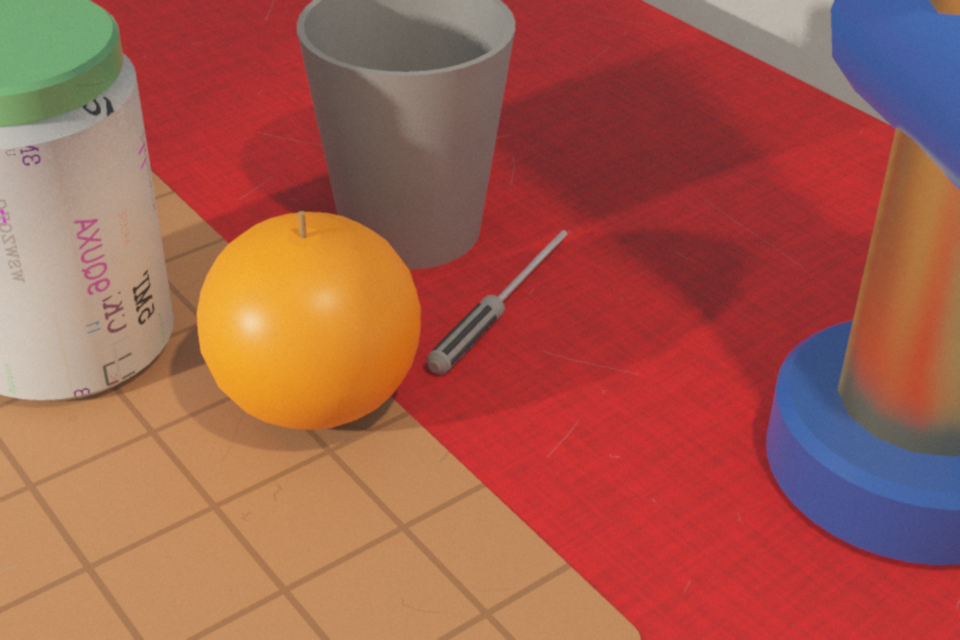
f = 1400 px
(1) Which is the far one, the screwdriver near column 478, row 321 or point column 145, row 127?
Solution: Farther: point column 145, row 127
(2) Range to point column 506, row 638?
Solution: Depth: 46.3 cm.
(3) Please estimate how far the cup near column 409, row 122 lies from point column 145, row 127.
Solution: Straight line: 21.0 cm.
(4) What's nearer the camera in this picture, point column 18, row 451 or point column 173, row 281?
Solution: Point column 18, row 451 is the nearer one.
